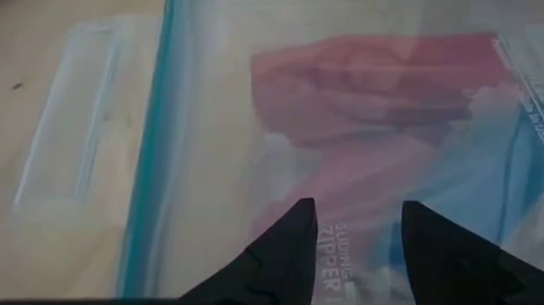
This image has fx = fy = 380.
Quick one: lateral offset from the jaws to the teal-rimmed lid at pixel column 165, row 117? 0.092 m left, roughly.
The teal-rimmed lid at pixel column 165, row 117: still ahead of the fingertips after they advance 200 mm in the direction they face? Nope
